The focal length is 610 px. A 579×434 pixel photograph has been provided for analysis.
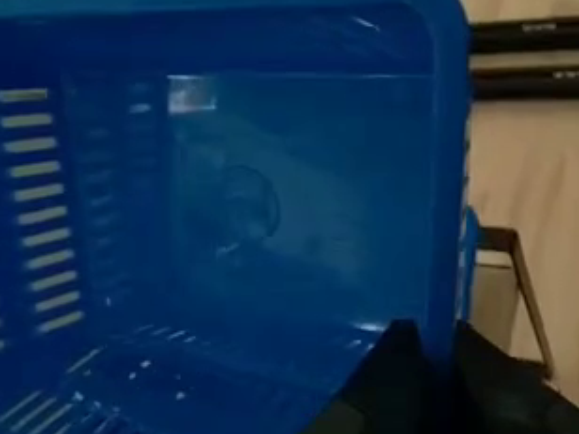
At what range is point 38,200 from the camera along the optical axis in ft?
0.718

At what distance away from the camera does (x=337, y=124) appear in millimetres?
181

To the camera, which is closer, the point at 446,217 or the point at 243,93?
the point at 446,217

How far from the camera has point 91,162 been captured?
0.223m

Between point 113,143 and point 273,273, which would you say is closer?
point 273,273

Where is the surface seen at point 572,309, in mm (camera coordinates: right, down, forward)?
(190, 62, 385)

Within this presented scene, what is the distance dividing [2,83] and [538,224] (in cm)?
35.5

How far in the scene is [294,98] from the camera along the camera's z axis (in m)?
0.187

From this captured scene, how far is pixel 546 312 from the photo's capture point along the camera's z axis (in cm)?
39.3

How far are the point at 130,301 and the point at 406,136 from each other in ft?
0.387

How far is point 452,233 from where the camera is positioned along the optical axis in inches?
3.49

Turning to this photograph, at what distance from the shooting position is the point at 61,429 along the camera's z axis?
18.6 centimetres

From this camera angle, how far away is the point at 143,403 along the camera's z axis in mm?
194

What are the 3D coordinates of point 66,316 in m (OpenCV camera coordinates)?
(-0.077, 0.035, 0.224)

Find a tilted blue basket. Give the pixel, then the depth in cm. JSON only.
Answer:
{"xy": [151, 207], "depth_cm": 22.0}

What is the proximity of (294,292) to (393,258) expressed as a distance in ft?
0.124

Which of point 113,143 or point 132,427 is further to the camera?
point 113,143
